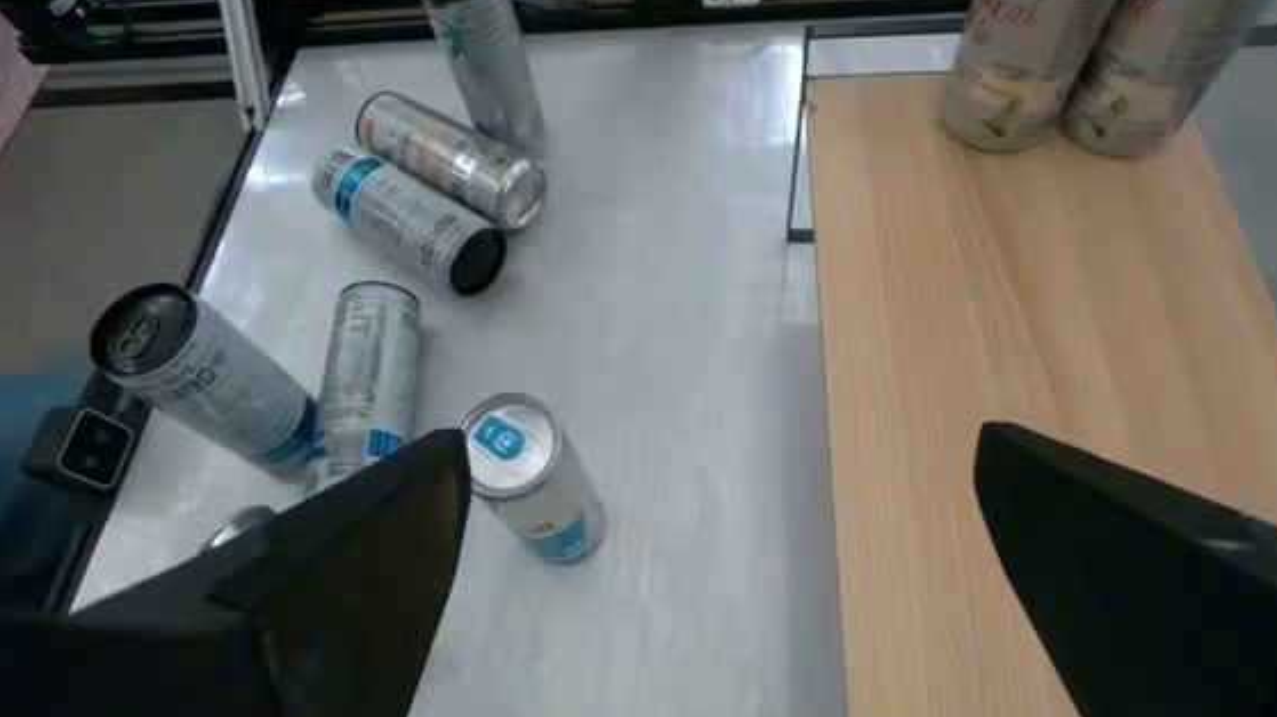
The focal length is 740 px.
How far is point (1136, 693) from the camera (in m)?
0.077
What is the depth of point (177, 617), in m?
0.055
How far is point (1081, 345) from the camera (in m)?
0.324
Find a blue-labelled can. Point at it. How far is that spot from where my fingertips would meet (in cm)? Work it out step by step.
Where the fingertips would meet: at (722, 469), depth ~ 10.9 cm
Blue-labelled can: at (167, 348), depth ~ 36.1 cm
Ahead = object depth - fingertip depth = 36.1 - 10.9 = 25.2 cm
Right of the fingertips ~ -24.8 cm
Down from the fingertips ~ -1.6 cm
Straight-line distance = sqrt(ahead**2 + right**2 + down**2) = sqrt(25.2**2 + (-24.8)**2 + (-1.6)**2) = 35.4 cm
